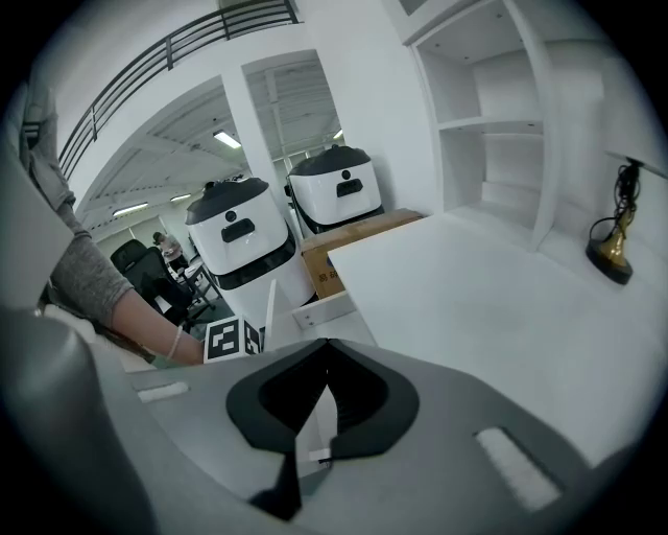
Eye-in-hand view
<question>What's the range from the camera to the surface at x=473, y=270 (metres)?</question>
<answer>0.213 metres</answer>
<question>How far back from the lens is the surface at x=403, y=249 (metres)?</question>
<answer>0.322 metres</answer>
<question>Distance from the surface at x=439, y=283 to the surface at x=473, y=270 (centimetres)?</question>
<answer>7.4 centimetres</answer>
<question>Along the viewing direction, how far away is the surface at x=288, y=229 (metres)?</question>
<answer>0.925 metres</answer>
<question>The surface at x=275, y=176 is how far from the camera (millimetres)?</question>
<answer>1338 millimetres</answer>
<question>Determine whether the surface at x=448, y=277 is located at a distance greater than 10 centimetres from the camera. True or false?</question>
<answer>True</answer>
